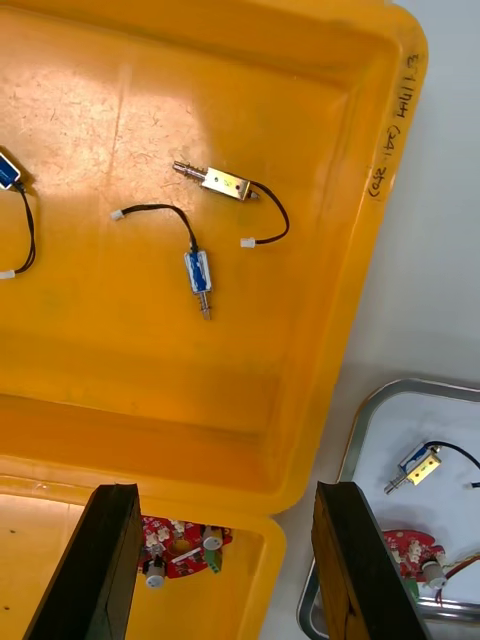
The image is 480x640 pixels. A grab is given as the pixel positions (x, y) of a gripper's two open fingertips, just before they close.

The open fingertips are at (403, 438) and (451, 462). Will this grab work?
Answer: Yes

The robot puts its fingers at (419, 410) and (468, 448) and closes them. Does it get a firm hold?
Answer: No

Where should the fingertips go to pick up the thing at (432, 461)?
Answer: [[383, 449], [432, 484]]

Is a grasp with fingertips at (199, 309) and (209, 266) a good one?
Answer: No

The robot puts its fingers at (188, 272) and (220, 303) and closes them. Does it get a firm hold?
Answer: No

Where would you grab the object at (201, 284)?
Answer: [[172, 268], [222, 257]]

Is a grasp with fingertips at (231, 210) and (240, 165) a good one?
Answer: Yes

